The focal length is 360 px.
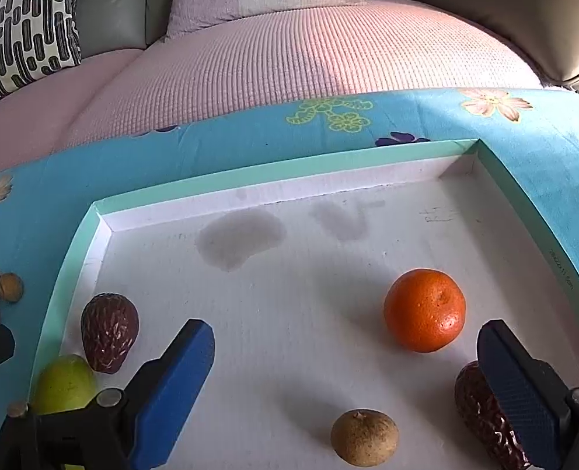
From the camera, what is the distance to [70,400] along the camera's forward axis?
13.9 centimetres

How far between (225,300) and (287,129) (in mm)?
176

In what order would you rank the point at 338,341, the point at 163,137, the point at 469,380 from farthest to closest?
the point at 163,137, the point at 338,341, the point at 469,380

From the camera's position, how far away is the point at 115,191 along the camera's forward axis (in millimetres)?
295

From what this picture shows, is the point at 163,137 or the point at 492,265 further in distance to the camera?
the point at 163,137

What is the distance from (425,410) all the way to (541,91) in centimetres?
39.2

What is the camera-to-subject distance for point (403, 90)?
0.340 meters

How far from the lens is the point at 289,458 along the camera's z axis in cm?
13.8

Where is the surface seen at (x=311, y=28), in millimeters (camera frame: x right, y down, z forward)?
(24, -315, 483)

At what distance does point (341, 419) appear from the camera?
0.130m

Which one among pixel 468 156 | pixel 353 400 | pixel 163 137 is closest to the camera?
pixel 353 400

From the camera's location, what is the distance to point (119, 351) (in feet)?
0.564

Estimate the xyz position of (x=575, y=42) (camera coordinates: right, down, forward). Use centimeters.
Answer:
(38.9, -27.4, 32.5)

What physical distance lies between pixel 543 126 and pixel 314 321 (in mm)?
287

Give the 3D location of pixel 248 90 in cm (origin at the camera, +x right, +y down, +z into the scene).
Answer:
(-5.2, -17.1, 40.0)

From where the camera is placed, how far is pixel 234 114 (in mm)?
350

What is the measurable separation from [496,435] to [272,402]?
10.2cm

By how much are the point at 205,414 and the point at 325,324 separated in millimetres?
78

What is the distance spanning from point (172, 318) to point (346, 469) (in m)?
0.126

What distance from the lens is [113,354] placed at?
0.169 m

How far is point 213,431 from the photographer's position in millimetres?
151

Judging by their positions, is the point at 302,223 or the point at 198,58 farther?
the point at 198,58

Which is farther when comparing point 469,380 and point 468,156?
point 468,156
